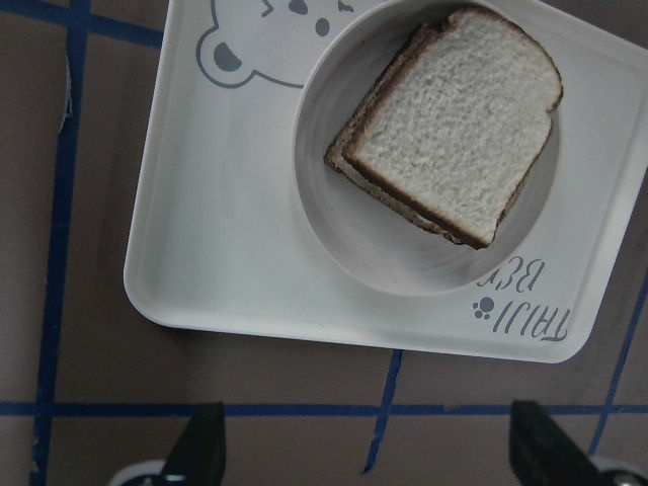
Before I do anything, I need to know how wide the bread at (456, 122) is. My estimate is 112 millimetres.
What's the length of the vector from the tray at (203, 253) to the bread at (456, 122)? Just about 179 millimetres.
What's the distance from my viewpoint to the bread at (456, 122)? I'd estimate 283 millimetres.
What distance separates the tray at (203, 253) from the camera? I'd say 306 millimetres.
